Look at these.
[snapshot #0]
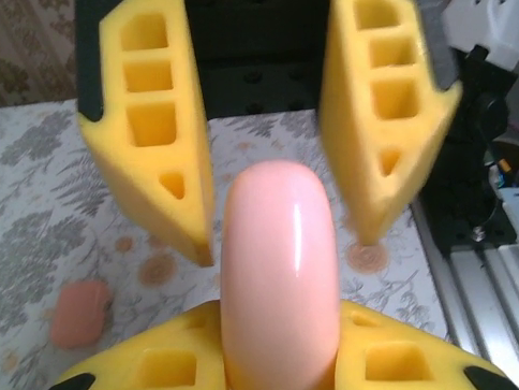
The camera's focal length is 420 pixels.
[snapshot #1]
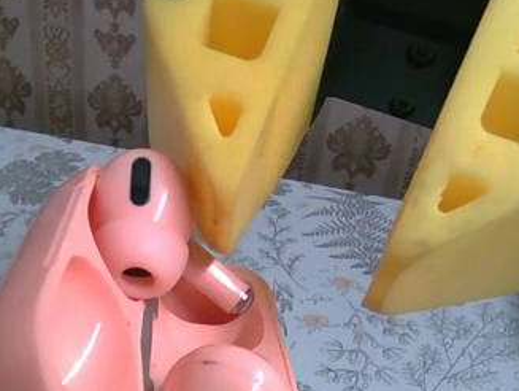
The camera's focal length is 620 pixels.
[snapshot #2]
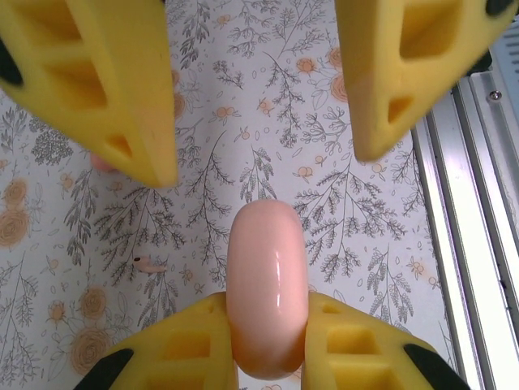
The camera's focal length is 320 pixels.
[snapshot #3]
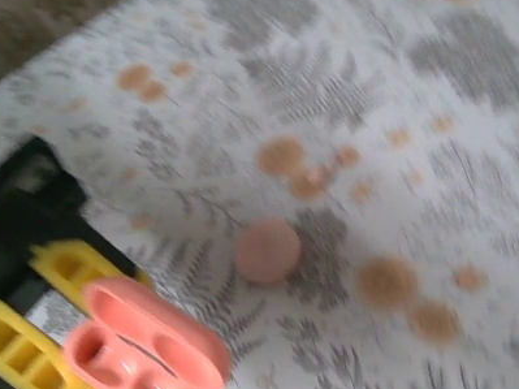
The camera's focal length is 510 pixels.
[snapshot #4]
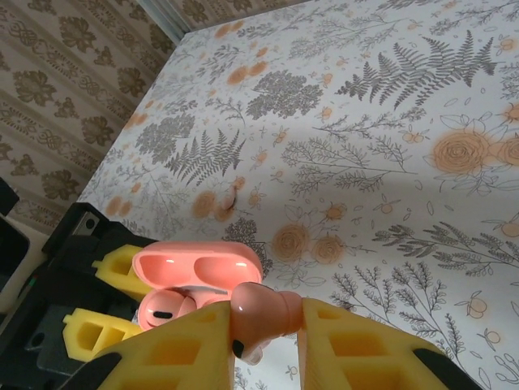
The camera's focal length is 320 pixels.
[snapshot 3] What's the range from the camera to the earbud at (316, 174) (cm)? 40.7 centimetres
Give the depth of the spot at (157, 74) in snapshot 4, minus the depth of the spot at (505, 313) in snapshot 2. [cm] 54.8 centimetres
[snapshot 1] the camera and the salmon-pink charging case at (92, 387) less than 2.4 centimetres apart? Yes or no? no
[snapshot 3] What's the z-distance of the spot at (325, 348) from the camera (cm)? 32.3 centimetres
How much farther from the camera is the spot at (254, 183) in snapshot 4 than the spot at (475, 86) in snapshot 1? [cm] 29.9 centimetres
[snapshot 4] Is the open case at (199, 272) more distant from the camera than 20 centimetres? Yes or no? no
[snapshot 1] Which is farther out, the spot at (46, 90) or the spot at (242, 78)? the spot at (46, 90)
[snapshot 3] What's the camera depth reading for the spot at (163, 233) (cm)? 41.9 centimetres
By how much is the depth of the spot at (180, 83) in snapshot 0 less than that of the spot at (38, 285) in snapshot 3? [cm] 14.3 centimetres
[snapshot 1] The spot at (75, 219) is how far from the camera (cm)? 6.9 centimetres
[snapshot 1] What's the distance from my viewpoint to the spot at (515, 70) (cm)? 8.8 centimetres
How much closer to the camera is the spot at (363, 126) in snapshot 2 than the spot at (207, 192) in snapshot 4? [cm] 34.9 centimetres
